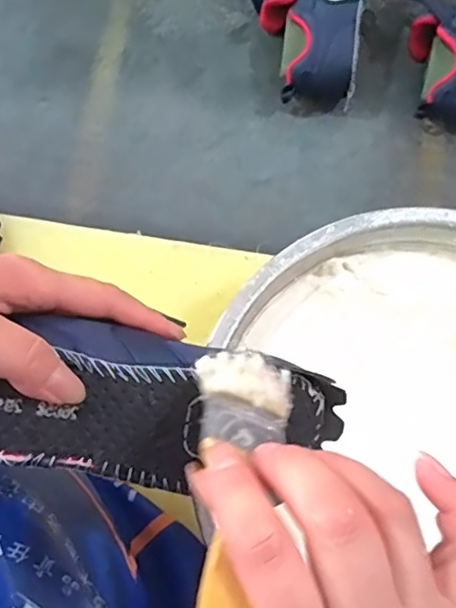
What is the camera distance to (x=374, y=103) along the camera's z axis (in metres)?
0.616

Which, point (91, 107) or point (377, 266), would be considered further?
point (91, 107)

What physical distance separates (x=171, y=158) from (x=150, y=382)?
1.220 ft

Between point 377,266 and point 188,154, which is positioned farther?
point 188,154

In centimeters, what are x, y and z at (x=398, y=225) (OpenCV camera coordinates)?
(12.7, -5.8, 42.8)

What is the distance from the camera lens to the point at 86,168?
563 mm

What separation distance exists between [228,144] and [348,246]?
0.707 ft

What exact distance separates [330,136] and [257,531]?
1.665 feet

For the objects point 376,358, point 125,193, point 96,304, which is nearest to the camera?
point 96,304

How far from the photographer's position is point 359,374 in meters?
0.433

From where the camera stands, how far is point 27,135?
0.576m

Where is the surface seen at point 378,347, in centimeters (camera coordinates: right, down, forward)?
(11.6, 3.4, 43.8)

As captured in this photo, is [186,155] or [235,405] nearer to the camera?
[235,405]

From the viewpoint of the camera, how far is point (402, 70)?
633mm

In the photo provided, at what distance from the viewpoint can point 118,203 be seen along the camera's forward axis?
1.827 feet

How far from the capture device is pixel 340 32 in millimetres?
563

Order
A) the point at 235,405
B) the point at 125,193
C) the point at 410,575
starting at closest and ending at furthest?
the point at 410,575, the point at 235,405, the point at 125,193

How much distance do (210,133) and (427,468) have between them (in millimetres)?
459

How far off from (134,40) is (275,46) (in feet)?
0.505

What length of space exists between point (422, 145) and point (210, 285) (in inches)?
11.22

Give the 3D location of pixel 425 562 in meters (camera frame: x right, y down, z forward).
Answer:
(0.063, 0.083, 0.180)

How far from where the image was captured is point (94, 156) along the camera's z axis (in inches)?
22.43

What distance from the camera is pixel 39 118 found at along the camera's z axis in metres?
0.585
